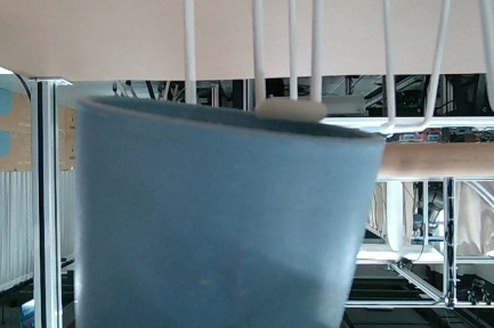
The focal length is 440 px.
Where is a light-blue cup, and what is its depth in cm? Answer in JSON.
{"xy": [220, 222], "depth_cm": 9.0}
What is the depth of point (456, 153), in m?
0.17
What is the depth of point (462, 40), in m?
0.61
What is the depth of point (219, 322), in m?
0.10
